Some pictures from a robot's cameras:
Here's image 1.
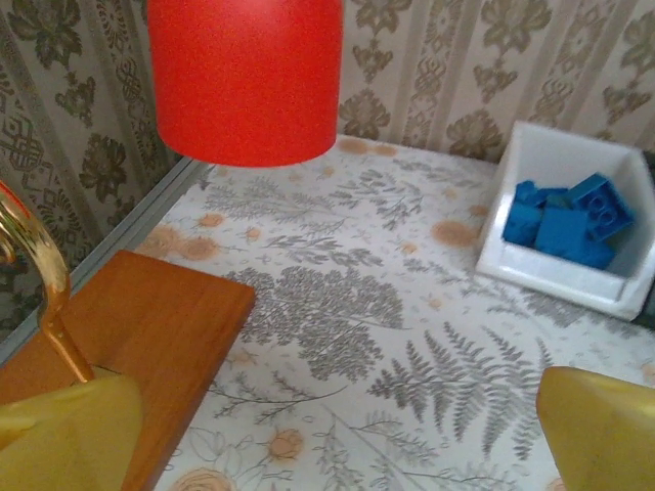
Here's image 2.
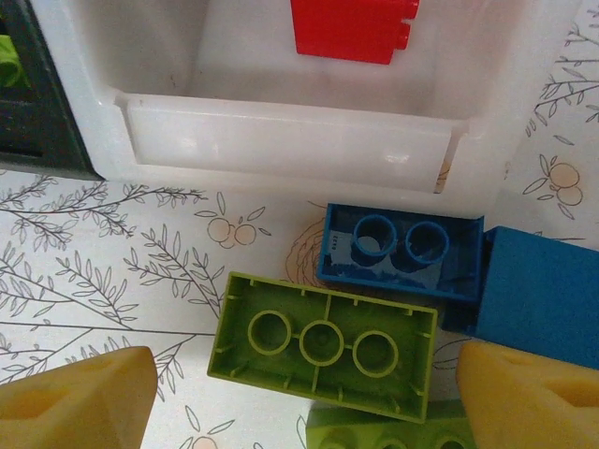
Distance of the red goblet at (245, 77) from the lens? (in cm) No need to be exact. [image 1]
Depth: 15 cm.

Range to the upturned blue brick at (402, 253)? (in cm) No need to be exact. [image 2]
Depth: 11 cm.

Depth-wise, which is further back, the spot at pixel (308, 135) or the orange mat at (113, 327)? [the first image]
The orange mat at (113, 327), I'd say.

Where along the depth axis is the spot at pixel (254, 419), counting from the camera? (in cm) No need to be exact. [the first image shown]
Roughly 25 cm.

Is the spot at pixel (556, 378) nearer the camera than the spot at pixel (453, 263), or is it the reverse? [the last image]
Going with the spot at pixel (556, 378).

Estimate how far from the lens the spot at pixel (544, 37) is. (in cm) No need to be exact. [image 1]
That's 41 cm.

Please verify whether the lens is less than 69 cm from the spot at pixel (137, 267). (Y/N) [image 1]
Y

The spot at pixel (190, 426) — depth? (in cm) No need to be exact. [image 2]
It's about 13 cm away.

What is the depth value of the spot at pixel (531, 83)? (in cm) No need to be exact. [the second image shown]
Its depth is about 8 cm.

